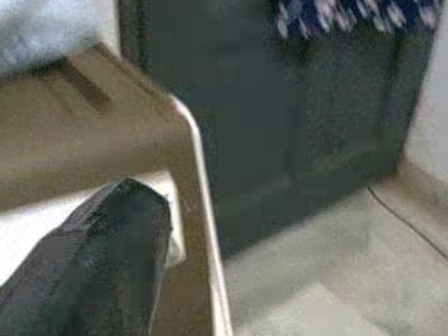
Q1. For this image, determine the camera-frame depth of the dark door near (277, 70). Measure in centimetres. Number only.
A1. 104.7

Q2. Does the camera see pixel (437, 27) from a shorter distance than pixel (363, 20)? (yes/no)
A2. no

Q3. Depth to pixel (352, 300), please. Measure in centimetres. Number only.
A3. 111.9

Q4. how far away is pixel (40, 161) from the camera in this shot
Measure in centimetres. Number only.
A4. 30.4

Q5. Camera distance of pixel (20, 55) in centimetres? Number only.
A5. 37.1

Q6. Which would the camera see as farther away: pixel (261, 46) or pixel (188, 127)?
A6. pixel (261, 46)

